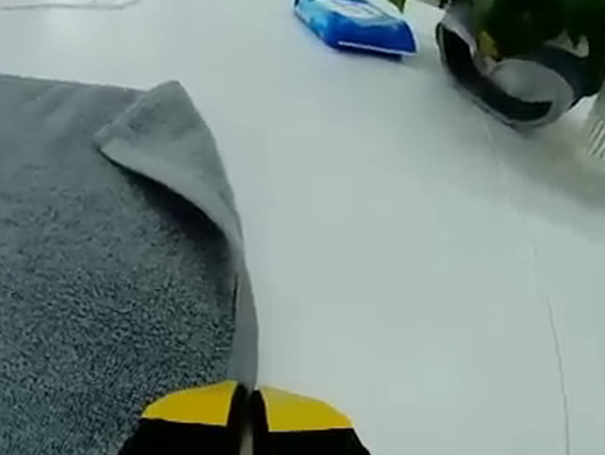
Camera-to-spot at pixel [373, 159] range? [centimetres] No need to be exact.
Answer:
23cm
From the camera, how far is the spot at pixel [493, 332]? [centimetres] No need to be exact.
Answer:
15cm
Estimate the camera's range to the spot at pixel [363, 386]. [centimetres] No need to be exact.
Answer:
13cm
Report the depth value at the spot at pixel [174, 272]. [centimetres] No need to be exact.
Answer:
14cm
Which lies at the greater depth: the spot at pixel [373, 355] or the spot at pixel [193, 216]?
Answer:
the spot at pixel [193, 216]
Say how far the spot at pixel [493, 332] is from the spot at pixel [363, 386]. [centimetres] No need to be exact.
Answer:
7cm
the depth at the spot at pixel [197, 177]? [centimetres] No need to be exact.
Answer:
17cm
